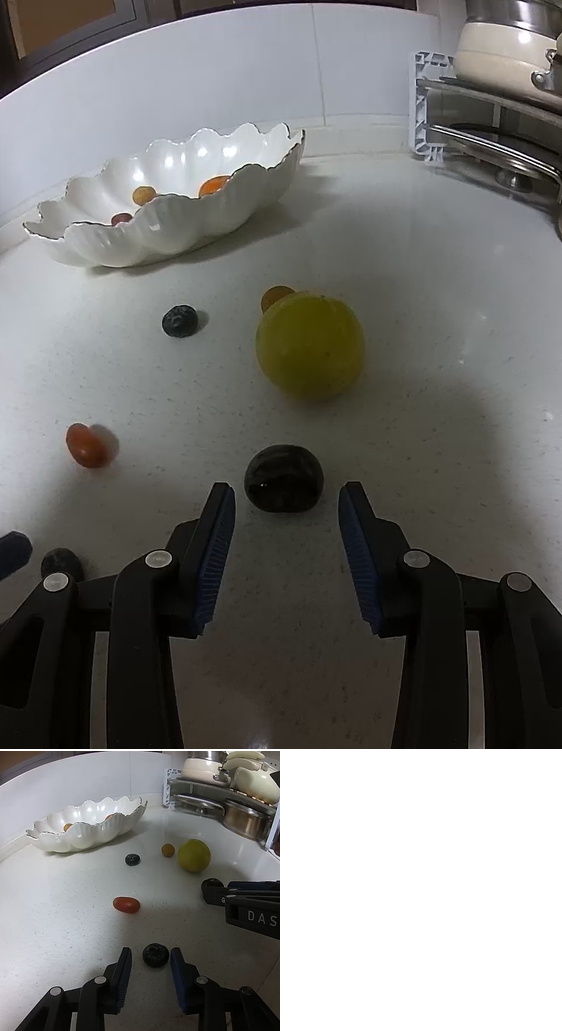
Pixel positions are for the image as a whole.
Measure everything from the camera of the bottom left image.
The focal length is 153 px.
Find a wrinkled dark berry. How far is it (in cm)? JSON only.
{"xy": [155, 955], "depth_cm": 12.2}
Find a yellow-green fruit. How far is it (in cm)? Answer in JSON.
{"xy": [194, 855], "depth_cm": 18.7}
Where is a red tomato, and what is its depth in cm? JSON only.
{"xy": [126, 904], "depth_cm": 15.8}
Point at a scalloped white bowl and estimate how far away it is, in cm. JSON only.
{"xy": [83, 836], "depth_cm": 20.6}
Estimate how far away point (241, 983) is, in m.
0.115
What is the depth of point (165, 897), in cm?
18.2
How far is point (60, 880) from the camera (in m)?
0.205
